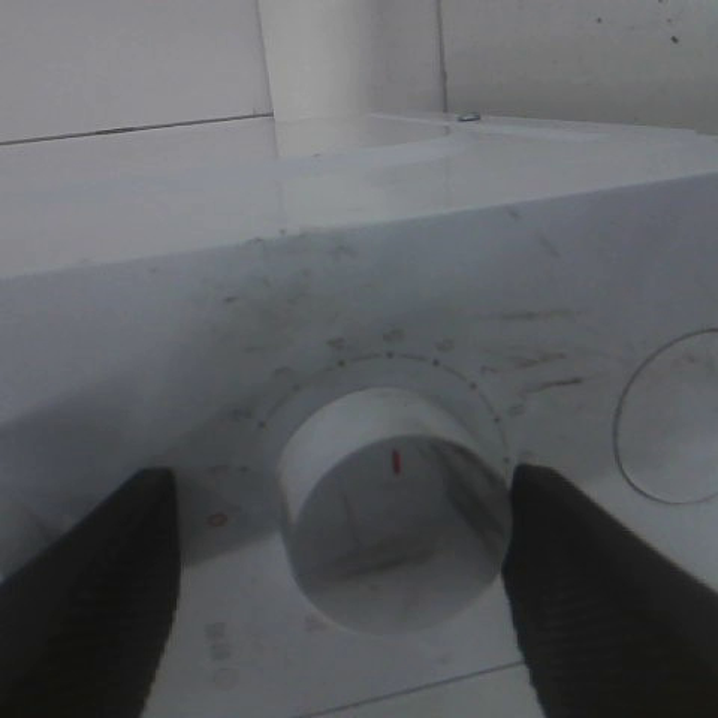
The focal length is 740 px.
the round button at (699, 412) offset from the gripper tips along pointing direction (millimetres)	24
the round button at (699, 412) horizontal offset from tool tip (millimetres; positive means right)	69
